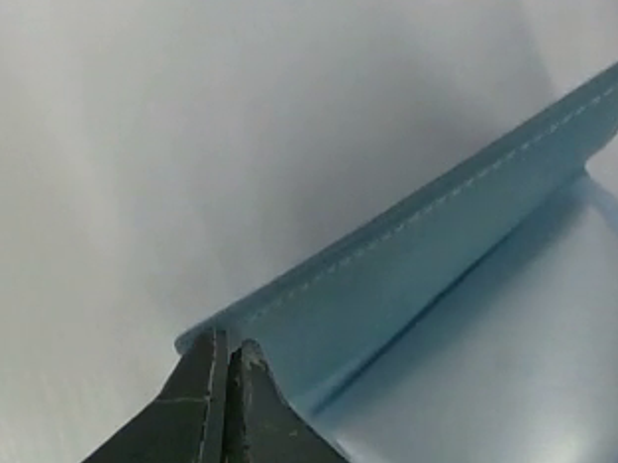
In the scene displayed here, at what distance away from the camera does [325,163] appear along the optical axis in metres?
0.21

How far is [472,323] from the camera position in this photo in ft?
0.66

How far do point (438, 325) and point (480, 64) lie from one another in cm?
7.1

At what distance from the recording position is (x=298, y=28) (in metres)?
0.21

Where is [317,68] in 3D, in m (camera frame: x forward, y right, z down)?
(0.213, 0.002, -0.044)

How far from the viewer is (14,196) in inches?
8.17

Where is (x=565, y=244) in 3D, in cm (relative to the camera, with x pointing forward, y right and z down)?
(20.6, 6.5, 0.3)

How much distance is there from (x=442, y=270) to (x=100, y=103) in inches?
4.01

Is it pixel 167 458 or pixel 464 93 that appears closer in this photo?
pixel 167 458

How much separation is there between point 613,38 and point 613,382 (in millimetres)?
91

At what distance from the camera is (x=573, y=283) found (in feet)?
0.67

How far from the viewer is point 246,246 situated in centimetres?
21.0

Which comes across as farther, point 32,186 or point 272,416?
point 32,186

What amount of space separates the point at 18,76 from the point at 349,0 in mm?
93

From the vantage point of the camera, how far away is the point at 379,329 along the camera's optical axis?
7.72 inches

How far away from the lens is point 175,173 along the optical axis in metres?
0.21

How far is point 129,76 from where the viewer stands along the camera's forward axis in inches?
8.30

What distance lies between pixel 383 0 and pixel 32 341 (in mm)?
134

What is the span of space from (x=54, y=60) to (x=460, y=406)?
142 millimetres

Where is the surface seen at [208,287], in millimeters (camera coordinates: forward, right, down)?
(209, -27, 15)

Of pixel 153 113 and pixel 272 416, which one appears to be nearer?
pixel 272 416
